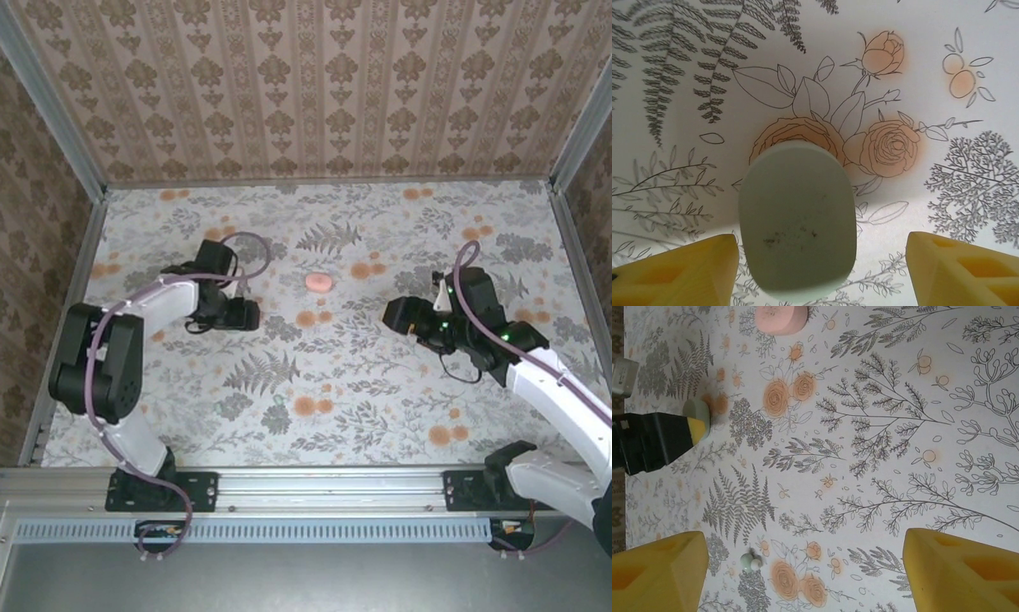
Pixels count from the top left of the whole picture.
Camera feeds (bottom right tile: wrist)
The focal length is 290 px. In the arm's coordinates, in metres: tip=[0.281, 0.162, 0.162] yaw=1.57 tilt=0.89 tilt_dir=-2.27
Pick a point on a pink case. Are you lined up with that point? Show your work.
Pink case: at (781, 312)
Where the gripper would land if it went straight down: (951, 494)
Gap right in the picture ≈ -0.133 m
Gap up in the picture ≈ 0.166 m
Picture right, in the arm's axes = (cos(yaw), sin(yaw)) = (cos(1.57), sin(1.57)) = (0.001, 1.000)
Picture up, in the arm's axes = (-sin(yaw), cos(yaw)) = (-1.000, 0.001)
Move = gap right × picture right + gap up × picture up = -0.133 × (0.001, 1.000) + 0.166 × (-1.000, 0.001) = (-0.166, -0.133) m
Target = tip + move = (0.281, 0.162) + (-0.166, -0.133) = (0.115, 0.029) m
Length of the move = √((-0.166)² + (-0.133)²) = 0.213 m
Lined up (within 0.02 m)? 0.213 ≥ 0.02, so no
